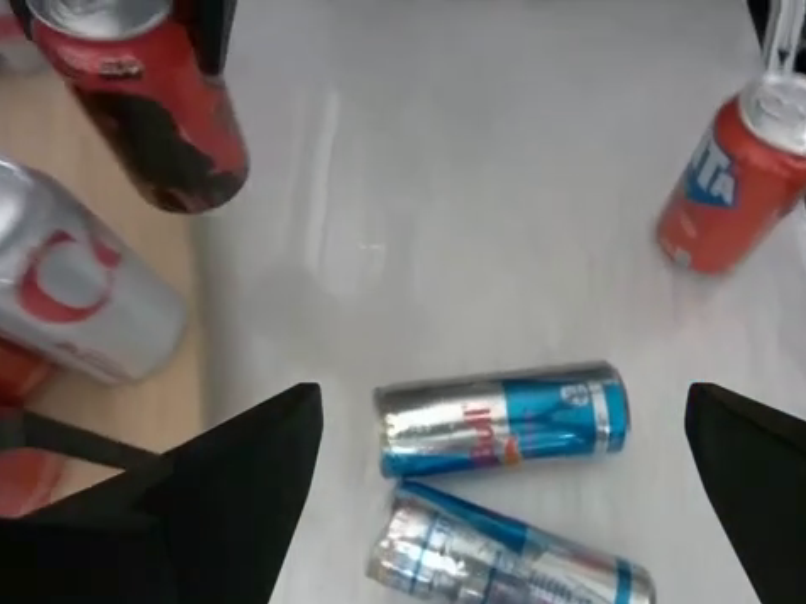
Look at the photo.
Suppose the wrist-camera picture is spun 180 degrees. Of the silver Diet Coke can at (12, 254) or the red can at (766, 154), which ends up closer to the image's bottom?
The red can

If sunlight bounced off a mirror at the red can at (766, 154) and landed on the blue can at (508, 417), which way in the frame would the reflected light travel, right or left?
Left

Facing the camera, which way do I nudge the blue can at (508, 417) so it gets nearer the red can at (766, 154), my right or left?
Left

